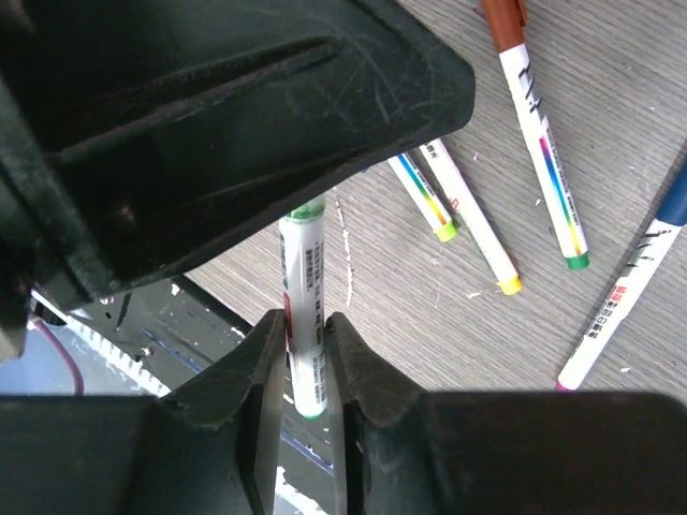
Operator: distance from camera to point x=263, y=174?
A. 0.08m
B. 0.02m
C. 0.04m
Robot: A
Operator: how far is point x=430, y=203 from point x=218, y=312 in real life
A. 0.09m
B. 0.35m
C. 0.71m
D. 0.18m
Robot: D
Operator: distance point x=194, y=97 and point x=263, y=174
Measure in m. A rough figure will do.
Robot: 0.02m
Operator: I want to know how far point x=218, y=312 is from the camera.
A. 0.32m
B. 0.23m
Robot: A
